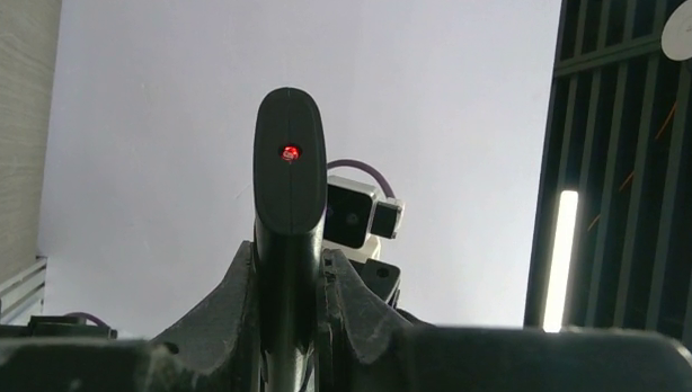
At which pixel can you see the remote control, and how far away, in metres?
(287, 176), 0.094 metres

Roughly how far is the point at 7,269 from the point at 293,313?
67.1cm

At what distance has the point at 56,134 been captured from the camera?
2.450ft

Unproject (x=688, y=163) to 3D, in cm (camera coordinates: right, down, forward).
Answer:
(148.3, -14.1, 223.2)

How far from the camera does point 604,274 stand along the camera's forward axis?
8.158 feet

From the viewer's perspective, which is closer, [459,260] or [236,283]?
[236,283]

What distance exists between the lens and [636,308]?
2.316 meters

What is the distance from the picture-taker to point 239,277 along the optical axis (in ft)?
0.351

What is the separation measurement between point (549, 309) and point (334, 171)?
6.646ft

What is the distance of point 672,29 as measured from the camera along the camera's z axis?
2294 mm

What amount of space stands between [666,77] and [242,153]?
2.349 meters

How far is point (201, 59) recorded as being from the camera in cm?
81.5

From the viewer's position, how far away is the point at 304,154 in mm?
96

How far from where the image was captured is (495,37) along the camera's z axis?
988mm

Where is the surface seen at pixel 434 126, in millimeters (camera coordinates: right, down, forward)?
(169, -135, 962)

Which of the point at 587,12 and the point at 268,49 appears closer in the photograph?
the point at 268,49

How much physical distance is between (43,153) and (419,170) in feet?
2.150
